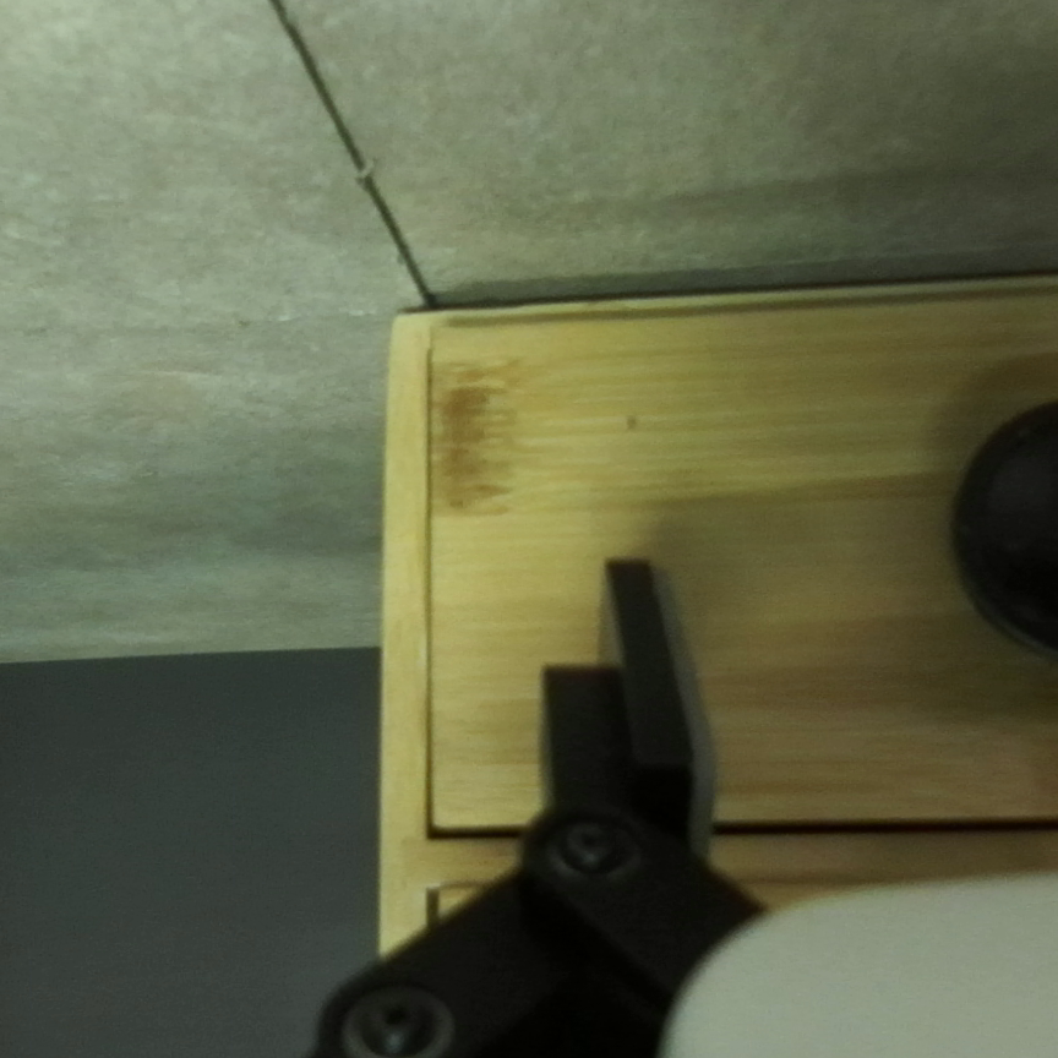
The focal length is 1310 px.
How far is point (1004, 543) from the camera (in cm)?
16.2
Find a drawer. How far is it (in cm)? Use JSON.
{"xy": [730, 436], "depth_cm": 18.2}
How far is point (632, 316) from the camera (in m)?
0.187
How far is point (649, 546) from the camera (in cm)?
18.0
